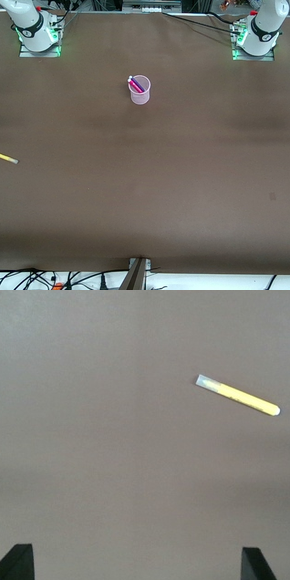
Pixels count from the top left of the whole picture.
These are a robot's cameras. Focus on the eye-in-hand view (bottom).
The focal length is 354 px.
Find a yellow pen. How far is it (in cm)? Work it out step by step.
Position in the image: (238, 395)
Endpoints: (197, 379), (279, 413)
Size in the image = √((279 - 197)² + (413 - 379)²) = 89 px
Physical size ≈ 13.2 cm
Distance = focal length × physical size / size in the image = 354 × 13.2 / 89 = 52.5 cm
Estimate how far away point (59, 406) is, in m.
0.540
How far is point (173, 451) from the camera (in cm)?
55.0
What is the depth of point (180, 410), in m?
0.538
